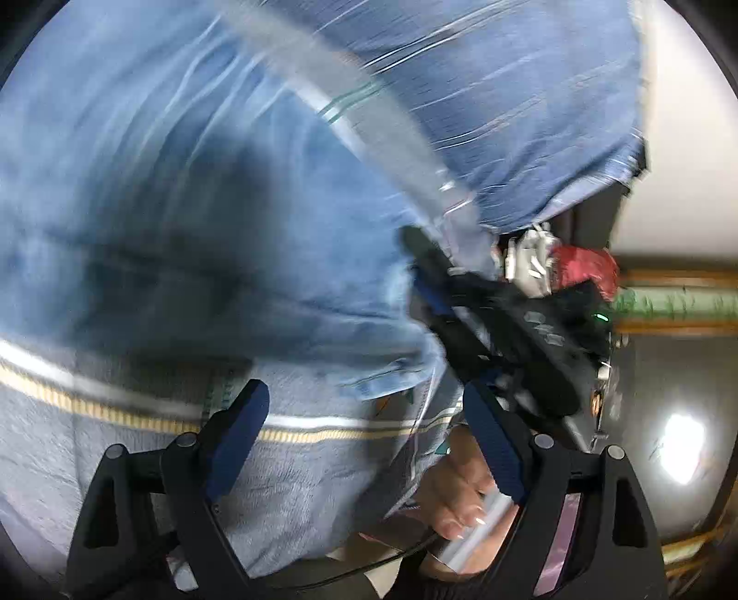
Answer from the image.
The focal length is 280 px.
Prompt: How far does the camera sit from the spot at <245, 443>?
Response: Approximately 8.6 centimeters.

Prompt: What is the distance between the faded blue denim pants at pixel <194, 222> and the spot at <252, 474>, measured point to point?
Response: About 12.7 centimeters.

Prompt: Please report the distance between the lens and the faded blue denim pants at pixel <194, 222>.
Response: Around 9.9 centimeters.

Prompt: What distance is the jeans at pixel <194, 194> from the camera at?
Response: About 9.8 centimeters from the camera.

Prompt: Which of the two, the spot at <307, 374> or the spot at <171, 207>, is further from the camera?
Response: The spot at <307, 374> is further away.

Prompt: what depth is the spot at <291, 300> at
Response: Approximately 14.5 centimeters.

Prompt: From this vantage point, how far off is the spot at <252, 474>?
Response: Approximately 12.2 centimeters.

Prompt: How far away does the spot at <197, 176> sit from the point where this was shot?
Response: Looks like 9.8 centimeters.

